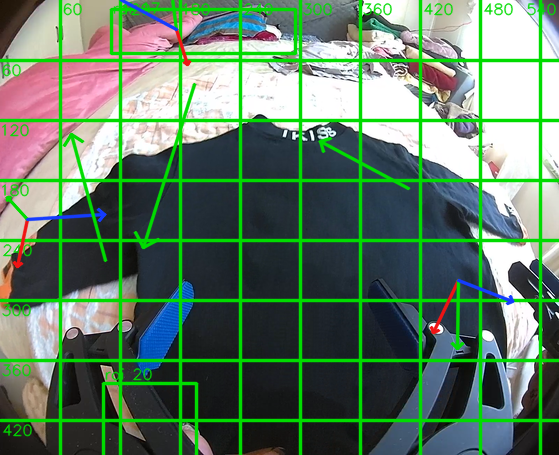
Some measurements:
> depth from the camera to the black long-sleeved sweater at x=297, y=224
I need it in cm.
roughly 20.4 cm
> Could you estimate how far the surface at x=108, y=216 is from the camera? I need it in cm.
roughly 18.8 cm
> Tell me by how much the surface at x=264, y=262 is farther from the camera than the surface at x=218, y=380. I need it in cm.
roughly 6.0 cm
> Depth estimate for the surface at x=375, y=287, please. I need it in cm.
roughly 10.0 cm
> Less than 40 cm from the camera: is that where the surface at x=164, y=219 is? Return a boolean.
true
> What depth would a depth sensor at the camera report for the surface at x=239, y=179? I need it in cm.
roughly 23.4 cm
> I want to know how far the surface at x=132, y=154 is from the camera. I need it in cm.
roughly 21.8 cm
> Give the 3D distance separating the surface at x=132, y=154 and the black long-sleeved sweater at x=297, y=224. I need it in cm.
roughly 22.4 cm
